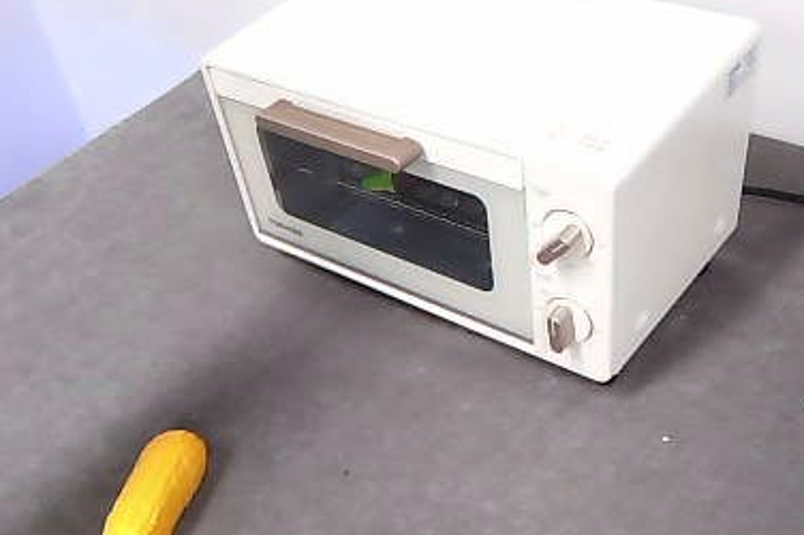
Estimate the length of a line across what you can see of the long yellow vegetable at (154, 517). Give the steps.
Physical size ≈ 4.7 cm
Edge pixels: (115, 497), (176, 529)
Size in pixels = √((176 − 115)² + (529 − 497)²) = 69 px
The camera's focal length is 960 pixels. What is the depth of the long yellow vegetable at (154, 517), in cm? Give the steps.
Depth = focal length × physical size ÷ size in pixels = 960 × 4.7 ÷ 69 = 65.4 cm
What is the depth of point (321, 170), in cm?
74.7
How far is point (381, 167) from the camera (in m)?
0.66
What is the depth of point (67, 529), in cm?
70.6
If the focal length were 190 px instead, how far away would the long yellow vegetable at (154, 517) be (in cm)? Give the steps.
Depth = focal length × physical size ÷ size in pixels = 190 × 4.7 ÷ 69 = 12.9 cm
